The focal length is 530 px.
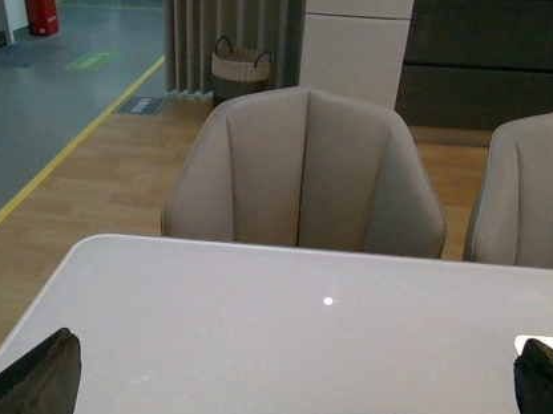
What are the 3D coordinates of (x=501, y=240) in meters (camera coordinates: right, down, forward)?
(0.382, 0.059, 0.919)

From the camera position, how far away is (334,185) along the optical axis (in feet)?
3.042

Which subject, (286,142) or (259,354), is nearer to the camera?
(259,354)

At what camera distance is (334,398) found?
21.77 inches

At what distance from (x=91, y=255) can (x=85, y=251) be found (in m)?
0.017

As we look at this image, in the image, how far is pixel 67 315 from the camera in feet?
2.149

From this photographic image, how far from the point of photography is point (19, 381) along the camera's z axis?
0.077m

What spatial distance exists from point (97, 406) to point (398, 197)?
1.912 feet

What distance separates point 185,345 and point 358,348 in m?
0.207

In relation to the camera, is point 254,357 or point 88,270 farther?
point 88,270

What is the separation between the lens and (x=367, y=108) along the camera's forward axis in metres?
0.908

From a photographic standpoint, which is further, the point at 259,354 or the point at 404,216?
the point at 404,216

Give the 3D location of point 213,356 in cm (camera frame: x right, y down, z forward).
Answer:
(-7.3, 17.4, 60.6)

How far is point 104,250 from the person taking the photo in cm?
81.0

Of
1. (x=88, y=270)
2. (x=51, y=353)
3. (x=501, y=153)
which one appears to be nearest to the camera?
(x=51, y=353)

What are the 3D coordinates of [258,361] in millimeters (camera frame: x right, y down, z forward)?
(-21, 178, 600)

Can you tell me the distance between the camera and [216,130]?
89.7 centimetres

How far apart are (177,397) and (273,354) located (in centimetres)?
12.5

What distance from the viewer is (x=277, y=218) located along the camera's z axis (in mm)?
950

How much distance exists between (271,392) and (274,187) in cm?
44.0

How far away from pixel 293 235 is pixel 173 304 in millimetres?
334

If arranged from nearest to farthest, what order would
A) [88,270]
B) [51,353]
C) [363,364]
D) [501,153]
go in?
1. [51,353]
2. [363,364]
3. [88,270]
4. [501,153]

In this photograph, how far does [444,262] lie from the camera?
2.737 ft
